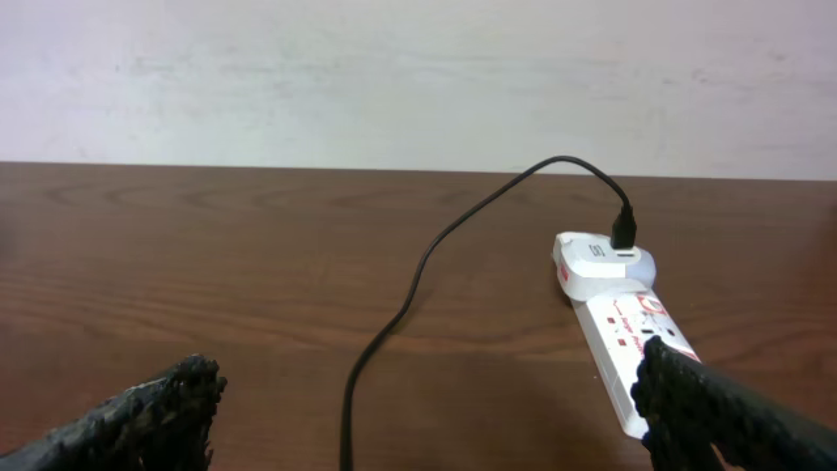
Q1. left/right distance from the fingertips to the white adapter at 606,275
A1. Right: 14.6 centimetres

Q2. How far forward along the approach axis does the white adapter at 606,275 sit relative to the gripper's fingertips?
A2. Approximately 21.2 centimetres

